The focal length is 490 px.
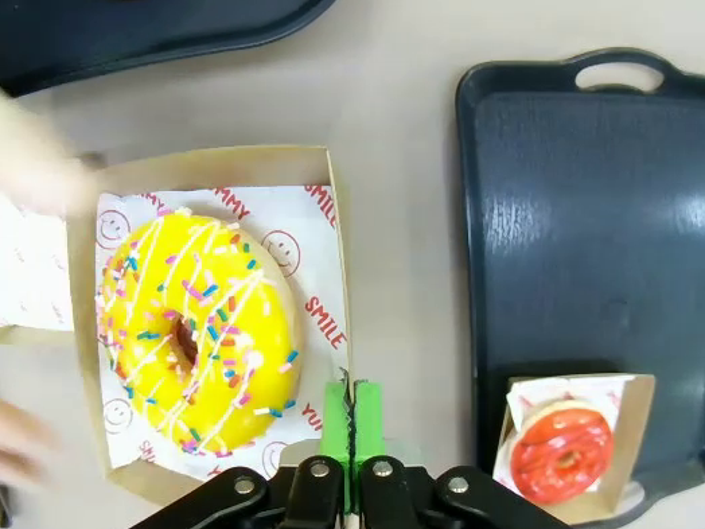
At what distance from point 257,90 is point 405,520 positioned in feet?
1.06

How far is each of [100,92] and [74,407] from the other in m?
0.28

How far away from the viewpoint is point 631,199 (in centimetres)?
34.9

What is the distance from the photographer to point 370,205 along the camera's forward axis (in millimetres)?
356

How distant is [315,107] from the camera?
34.5cm

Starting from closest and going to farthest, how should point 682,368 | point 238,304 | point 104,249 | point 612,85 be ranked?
1. point 238,304
2. point 104,249
3. point 612,85
4. point 682,368

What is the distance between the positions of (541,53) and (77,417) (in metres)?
0.51

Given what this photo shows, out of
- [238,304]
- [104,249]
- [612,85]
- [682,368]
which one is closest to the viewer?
[238,304]

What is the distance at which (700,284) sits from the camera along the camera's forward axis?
0.36 meters

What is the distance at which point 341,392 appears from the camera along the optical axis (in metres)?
0.14

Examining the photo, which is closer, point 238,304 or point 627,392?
point 238,304

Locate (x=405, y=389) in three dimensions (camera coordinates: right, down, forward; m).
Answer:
(0.043, 0.100, 0.380)

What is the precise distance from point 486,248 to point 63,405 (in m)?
0.40

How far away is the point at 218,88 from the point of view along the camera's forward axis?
342mm

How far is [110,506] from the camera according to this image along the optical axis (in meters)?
0.40

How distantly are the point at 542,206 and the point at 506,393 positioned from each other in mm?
151

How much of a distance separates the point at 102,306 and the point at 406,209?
23.3 centimetres

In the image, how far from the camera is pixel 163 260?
0.557ft

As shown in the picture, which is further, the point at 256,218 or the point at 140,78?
the point at 140,78

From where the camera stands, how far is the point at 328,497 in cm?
9.0

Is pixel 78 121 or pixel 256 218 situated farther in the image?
pixel 78 121

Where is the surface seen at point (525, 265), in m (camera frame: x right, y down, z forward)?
(0.132, 0.000, 0.357)

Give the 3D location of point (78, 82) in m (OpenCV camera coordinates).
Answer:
(-0.225, -0.152, 0.341)
